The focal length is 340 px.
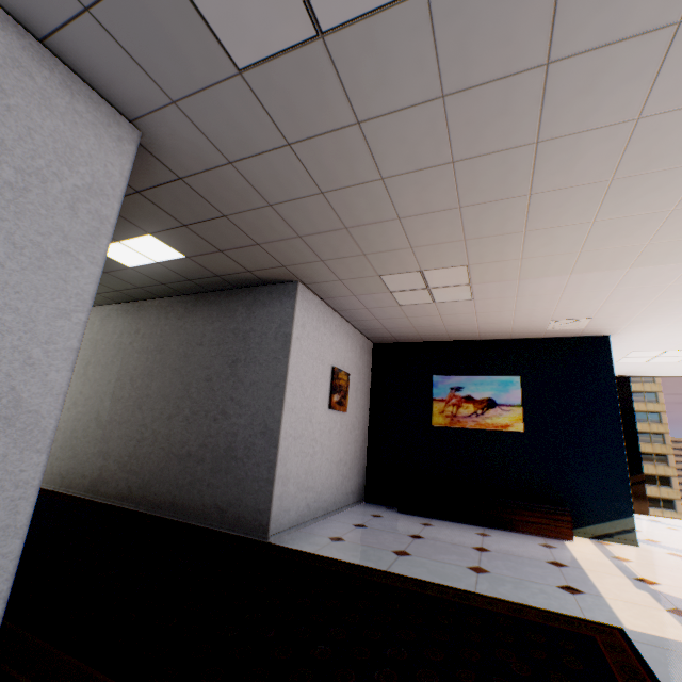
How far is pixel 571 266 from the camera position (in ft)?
11.6

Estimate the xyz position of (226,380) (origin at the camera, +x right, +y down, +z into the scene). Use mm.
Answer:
(-1479, 516, 4402)

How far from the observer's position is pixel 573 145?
6.99 ft

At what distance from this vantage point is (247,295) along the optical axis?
4660 mm

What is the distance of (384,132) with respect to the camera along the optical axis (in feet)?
7.05

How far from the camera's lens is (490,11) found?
4.94 feet

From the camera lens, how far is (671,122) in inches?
76.2

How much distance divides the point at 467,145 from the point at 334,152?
0.87 meters

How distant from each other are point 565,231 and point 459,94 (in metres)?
1.75

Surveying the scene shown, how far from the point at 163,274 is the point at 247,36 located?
344cm

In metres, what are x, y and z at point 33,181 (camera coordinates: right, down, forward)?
(-1.57, -0.81, 1.74)

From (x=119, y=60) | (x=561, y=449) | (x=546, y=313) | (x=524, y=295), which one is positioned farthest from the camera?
(x=561, y=449)

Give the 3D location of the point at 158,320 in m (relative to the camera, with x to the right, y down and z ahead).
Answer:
(-2.82, -0.32, 5.27)

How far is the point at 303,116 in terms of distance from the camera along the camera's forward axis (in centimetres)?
208

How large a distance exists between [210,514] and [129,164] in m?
3.61

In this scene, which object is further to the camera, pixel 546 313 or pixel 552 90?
pixel 546 313

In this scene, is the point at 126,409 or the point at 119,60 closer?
the point at 119,60

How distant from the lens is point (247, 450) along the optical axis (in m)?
3.99

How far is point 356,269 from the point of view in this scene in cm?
394

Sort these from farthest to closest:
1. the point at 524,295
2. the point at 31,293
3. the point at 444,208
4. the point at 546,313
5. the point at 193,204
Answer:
the point at 546,313 → the point at 524,295 → the point at 193,204 → the point at 444,208 → the point at 31,293

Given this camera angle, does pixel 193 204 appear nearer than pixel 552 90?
No

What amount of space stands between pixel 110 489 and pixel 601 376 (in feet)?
24.3

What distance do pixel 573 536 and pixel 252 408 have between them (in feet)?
16.1
